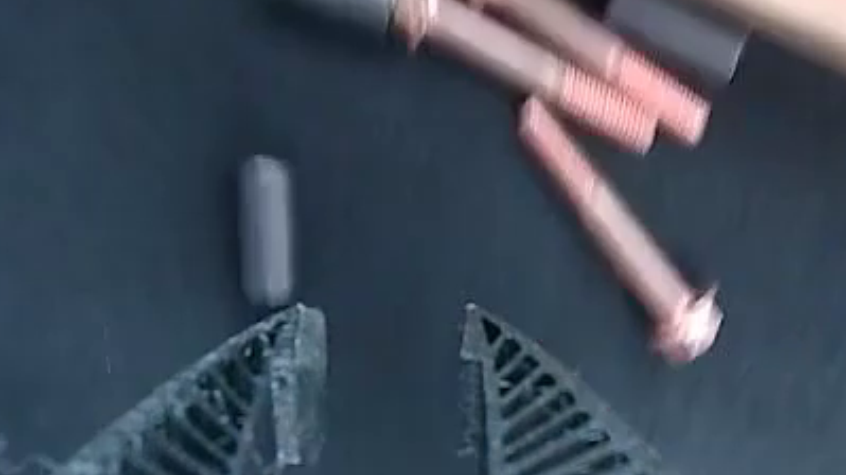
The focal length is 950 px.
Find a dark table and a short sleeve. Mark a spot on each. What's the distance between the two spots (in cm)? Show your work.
Dark table: pixel (15, 11), depth ≈ 26.9 cm
Short sleeve: pixel (266, 232), depth ≈ 26.2 cm
Offset in the image plane ≈ 9.4 cm
Depth offset = 26.9 - 26.2 = 0.7 cm
Distance = sqrt(offset in the image plane^2 + depth offset^2) = sqrt(9.4^2 + 0.7^2) = 9.4 cm
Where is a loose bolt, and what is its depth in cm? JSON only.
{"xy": [609, 227], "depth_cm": 25.3}
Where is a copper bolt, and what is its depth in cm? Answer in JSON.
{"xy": [545, 58], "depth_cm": 24.6}
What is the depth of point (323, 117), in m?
0.26
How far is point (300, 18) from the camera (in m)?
0.26
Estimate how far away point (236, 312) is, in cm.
27.4
